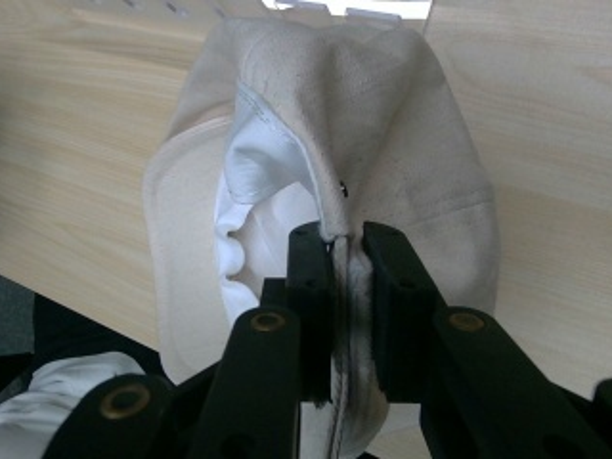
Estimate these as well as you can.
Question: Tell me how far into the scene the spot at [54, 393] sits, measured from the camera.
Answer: 16.3 in

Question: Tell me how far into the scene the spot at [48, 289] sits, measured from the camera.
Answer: 14.4 in

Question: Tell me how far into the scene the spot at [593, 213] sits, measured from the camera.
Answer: 8.7 in

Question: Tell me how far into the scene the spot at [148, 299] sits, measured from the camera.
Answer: 13.0 in

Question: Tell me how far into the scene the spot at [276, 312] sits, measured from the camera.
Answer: 2.9 in

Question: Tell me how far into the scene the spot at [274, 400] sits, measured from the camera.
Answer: 2.2 in

